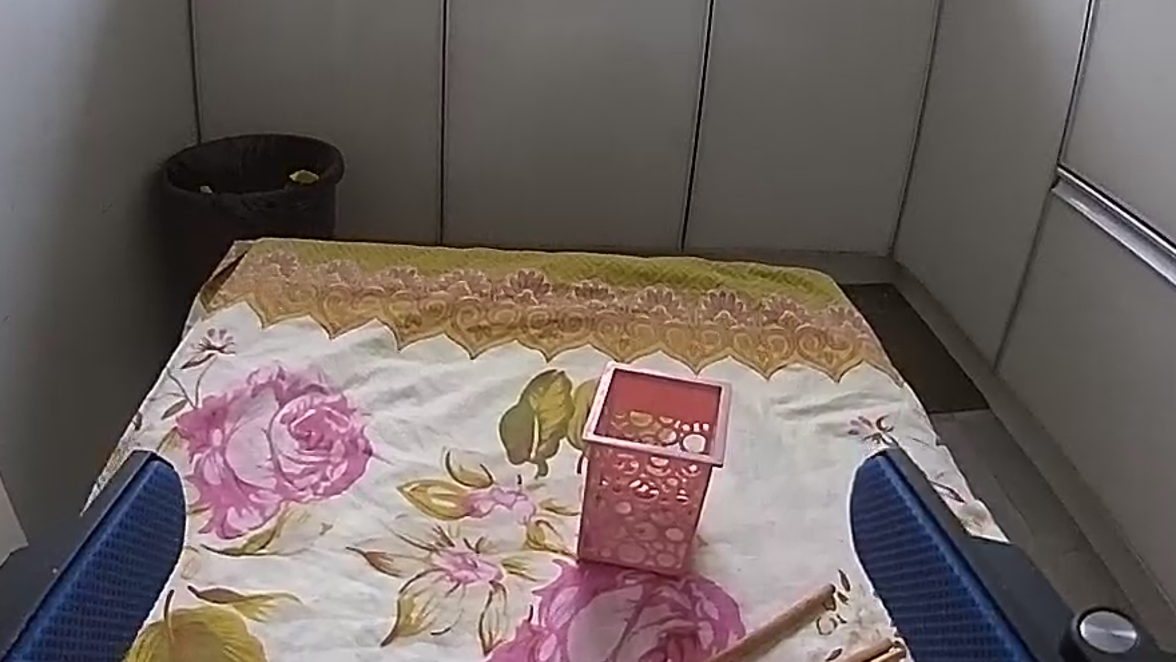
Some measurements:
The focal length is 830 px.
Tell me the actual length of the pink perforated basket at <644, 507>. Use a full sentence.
Judging from the image, the pink perforated basket at <644, 507> is about 0.118 m long.
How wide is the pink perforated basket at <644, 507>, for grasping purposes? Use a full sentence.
Measured across, the pink perforated basket at <644, 507> comes to 0.069 m.
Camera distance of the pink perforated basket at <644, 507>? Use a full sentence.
The distance from the camera to the pink perforated basket at <644, 507> is 0.447 m.
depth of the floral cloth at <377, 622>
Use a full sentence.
From the viewpoint of this photo, the floral cloth at <377, 622> is 0.422 m away.
